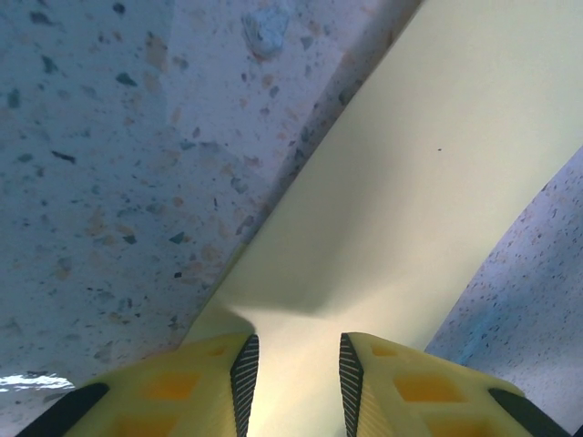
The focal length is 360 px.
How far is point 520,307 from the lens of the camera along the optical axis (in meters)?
0.17

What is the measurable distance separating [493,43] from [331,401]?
4.71 inches

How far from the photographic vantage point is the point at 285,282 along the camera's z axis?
8.8 cm

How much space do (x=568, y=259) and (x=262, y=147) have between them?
18.5 cm

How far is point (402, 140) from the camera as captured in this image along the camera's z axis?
8.6cm

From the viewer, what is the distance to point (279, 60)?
0.06 m

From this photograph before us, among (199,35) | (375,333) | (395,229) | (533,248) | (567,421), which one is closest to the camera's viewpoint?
(199,35)

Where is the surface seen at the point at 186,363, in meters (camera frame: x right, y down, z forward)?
(-0.021, 0.029, 0.071)

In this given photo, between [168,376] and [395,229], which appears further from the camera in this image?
[395,229]

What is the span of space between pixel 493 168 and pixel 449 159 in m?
0.02

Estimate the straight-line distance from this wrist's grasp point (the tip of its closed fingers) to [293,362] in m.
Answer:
0.01

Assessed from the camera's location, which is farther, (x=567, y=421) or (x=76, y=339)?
(x=567, y=421)

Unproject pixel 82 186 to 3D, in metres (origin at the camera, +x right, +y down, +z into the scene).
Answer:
(-0.034, -0.005, 0.057)

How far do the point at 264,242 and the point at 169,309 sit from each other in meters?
0.03

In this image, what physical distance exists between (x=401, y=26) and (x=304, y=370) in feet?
0.31

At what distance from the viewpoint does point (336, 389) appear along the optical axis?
4.82 inches

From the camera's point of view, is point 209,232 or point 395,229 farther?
point 395,229

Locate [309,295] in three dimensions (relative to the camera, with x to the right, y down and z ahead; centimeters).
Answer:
(0.5, 2.1, 9.4)

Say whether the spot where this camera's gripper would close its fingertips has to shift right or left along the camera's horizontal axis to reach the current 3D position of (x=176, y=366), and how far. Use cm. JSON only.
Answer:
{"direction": "left", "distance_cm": 2.4}

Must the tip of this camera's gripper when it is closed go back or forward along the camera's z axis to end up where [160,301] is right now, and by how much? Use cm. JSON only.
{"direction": "back", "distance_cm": 1.9}

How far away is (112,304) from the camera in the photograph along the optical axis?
6.9 centimetres

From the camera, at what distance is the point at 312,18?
0.06m

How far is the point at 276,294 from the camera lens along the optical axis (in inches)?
3.47

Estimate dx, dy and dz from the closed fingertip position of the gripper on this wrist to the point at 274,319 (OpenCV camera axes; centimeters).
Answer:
(-0.6, -0.8, -0.1)

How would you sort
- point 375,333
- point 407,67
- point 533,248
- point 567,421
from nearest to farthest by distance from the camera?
point 407,67, point 375,333, point 533,248, point 567,421

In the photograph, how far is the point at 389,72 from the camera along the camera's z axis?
7.6 cm

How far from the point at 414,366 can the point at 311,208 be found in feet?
0.13
